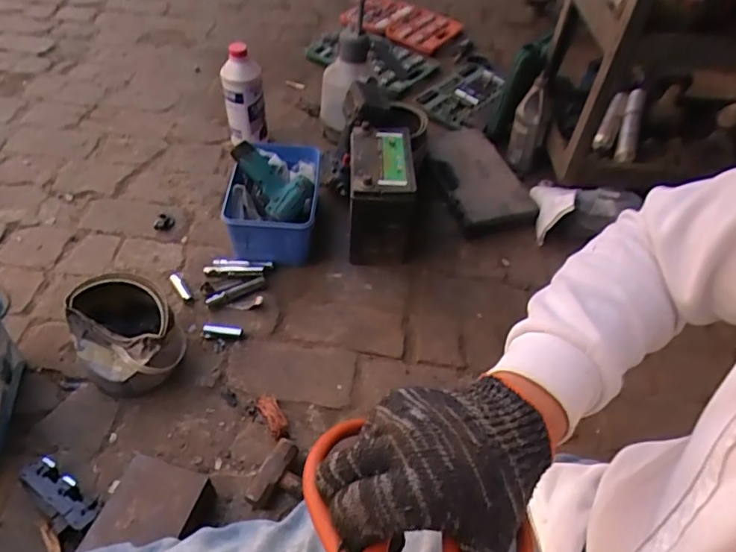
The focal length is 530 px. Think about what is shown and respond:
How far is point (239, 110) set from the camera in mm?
1071

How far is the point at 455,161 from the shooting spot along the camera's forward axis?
125.5 centimetres

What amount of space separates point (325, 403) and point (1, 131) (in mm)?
939

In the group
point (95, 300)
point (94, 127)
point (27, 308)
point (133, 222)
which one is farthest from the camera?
point (94, 127)

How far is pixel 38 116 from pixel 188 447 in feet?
2.810

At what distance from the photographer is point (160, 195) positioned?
1107mm

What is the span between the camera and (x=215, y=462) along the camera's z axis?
819 millimetres

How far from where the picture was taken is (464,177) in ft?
4.104

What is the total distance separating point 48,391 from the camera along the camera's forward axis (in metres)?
0.861

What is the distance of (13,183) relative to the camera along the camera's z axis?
3.572ft

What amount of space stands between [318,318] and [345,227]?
0.304 metres

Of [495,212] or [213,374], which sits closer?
[213,374]

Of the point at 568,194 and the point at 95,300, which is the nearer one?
the point at 95,300

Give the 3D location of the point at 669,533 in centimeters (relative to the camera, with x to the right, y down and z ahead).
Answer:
(15.6, 13.3, 27.3)

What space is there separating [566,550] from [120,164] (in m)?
1.092

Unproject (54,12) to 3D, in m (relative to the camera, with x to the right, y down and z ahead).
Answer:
(-0.823, -0.694, 1.391)

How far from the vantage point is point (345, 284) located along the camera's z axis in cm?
103.5

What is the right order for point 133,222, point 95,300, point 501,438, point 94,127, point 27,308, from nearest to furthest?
1. point 501,438
2. point 95,300
3. point 27,308
4. point 133,222
5. point 94,127

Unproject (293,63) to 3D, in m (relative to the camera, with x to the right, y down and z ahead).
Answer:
(-0.181, -0.518, 1.290)

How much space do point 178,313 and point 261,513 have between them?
0.393 meters

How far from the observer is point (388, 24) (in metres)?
1.143

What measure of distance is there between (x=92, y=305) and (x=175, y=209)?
12.13 inches

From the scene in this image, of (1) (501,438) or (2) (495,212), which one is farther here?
(2) (495,212)
